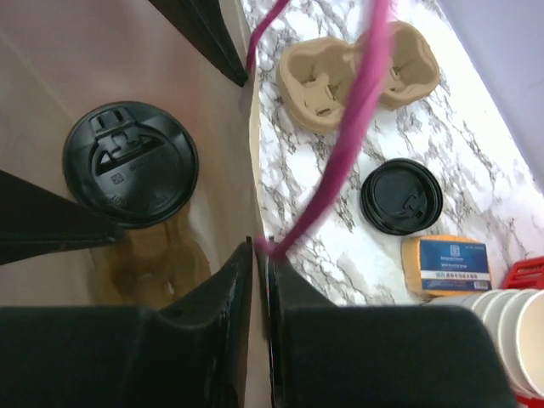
Question: Give me the range from the camera to the point at (496, 83). Answer in m. Digits only.
Answer: 0.522

Question: Compute the norm of the vector from the point at (17, 230) to the point at (188, 259). Answer in m. Digits only.
Answer: 0.229

Question: Depth to the point at (188, 259), please. Answer in m. Digits only.
Answer: 0.328

Question: Roughly how much farther back than the point at (17, 230) is the point at (433, 99)? Answer in m. Digits only.
Answer: 0.395

Question: please estimate depth for the point at (322, 140)
Answer in m. Digits only.
Answer: 0.436

Question: The point at (218, 273) further away than the point at (449, 37)? Yes or no?
Answer: no

Question: How far is the point at (433, 99) away from the point at (449, 37)? Answer in m. Digits only.
Answer: 0.124

